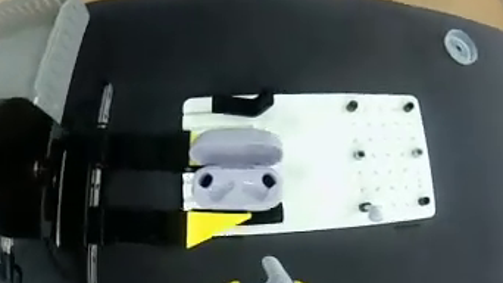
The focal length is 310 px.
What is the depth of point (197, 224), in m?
0.164
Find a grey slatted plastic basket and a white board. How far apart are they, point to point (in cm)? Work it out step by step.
Grey slatted plastic basket: pixel (27, 47), depth: about 35.8 cm
White board: pixel (328, 180), depth: about 34.5 cm
Difference across the image: about 51.6 cm
Depth difference = 35.8 - 34.5 = 1.3 cm
Straight-line distance = sqrt(difference across the image^2 + depth difference^2) = sqrt(51.6^2 + 1.3^2) = 51.6 cm
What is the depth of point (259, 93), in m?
0.365
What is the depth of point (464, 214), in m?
0.360
